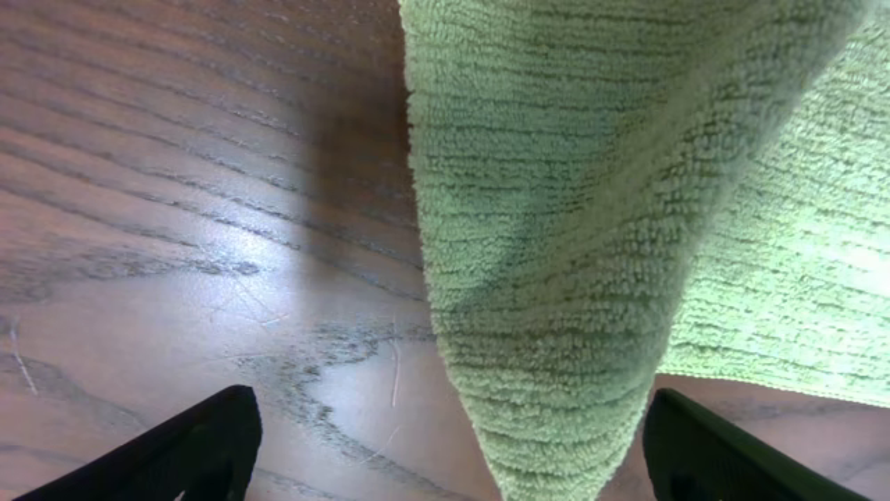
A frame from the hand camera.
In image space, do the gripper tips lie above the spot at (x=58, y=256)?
no
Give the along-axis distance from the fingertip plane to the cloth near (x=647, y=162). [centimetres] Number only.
3.5
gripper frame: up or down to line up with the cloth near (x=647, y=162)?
up
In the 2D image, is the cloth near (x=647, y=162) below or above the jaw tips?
above
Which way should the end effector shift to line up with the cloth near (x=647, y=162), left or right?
right
